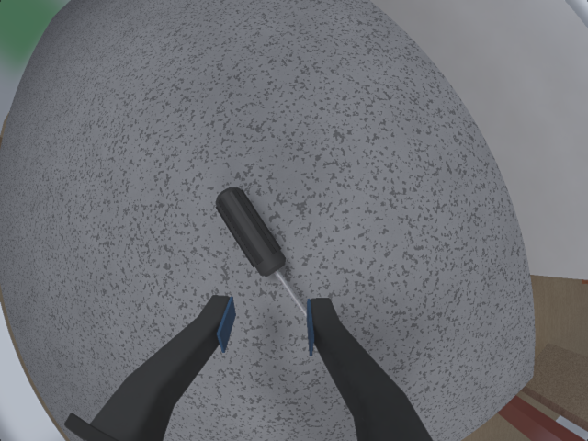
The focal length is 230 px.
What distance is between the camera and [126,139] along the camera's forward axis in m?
0.177

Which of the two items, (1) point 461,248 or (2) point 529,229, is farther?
(2) point 529,229

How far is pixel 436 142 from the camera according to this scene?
0.167m

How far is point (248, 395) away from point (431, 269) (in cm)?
18.5

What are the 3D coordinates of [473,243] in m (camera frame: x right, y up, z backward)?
(0.159, -0.021, -0.157)

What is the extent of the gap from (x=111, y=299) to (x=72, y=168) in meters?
0.168

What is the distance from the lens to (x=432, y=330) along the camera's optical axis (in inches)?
5.98

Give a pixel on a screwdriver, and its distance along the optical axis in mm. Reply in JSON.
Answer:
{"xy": [254, 237], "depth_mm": 142}

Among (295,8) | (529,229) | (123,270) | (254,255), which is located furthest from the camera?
(529,229)

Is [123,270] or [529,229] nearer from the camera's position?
[123,270]

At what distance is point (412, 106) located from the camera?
0.560ft

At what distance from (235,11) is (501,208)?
37.0 cm

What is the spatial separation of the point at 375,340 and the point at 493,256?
13.9 cm

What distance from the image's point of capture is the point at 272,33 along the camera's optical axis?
183 millimetres

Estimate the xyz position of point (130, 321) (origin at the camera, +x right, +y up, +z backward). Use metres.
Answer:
(-0.152, -0.094, -0.160)

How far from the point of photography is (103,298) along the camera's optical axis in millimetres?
163

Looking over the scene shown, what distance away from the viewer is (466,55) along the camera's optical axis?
0.296 metres

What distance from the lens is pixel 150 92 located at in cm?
18.1
